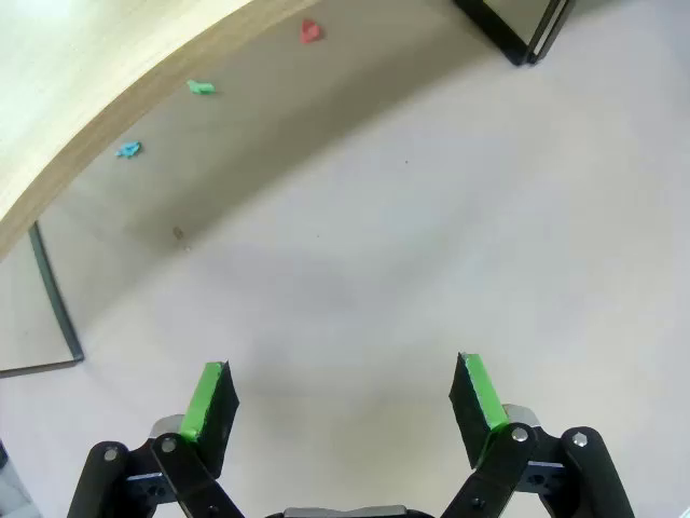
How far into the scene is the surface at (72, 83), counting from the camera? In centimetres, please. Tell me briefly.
Somewhere near 9.0 centimetres.

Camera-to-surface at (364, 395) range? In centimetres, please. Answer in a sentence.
I'd estimate 23.3 centimetres.

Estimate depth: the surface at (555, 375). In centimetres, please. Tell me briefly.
22.1 centimetres.

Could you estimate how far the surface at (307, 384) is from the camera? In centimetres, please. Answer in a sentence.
That's 23.7 centimetres.

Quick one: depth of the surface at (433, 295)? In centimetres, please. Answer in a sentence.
The depth is 23.3 centimetres.

